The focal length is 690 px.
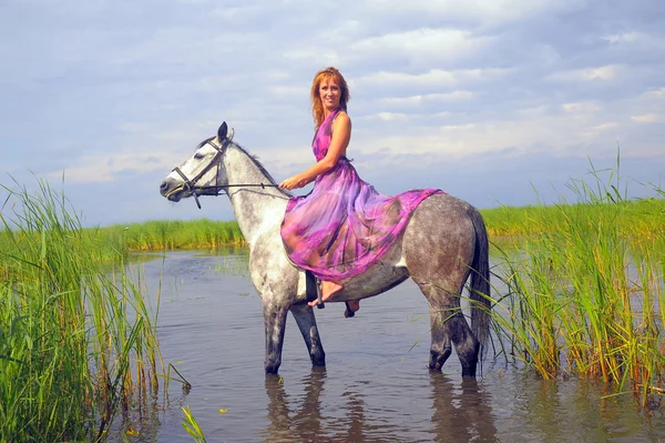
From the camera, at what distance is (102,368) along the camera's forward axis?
17.6 feet

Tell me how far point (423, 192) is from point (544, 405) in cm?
196

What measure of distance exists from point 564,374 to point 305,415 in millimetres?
2306

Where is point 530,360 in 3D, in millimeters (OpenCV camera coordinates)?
(1865, 1306, 6461)

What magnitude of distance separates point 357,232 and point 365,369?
165 centimetres

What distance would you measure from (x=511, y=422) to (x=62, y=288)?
3.45m

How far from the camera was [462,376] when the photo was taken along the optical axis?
19.8 ft

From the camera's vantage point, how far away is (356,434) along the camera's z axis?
4816 mm

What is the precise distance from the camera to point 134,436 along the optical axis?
16.2ft

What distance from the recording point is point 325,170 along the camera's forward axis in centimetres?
609

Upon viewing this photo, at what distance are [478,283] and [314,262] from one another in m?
1.43

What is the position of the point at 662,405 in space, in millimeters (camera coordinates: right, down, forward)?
(2402, 1340, 4992)

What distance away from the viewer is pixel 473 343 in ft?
19.4

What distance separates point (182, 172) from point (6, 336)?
2.97 meters

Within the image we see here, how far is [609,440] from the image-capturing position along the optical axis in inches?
175

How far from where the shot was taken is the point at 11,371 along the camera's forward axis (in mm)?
3949

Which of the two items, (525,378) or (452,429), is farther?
(525,378)

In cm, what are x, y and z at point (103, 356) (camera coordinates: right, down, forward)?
(-177, 105, 531)

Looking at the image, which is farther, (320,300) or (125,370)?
(320,300)

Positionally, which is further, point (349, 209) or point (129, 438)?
point (349, 209)

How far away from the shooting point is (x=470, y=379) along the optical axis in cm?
599
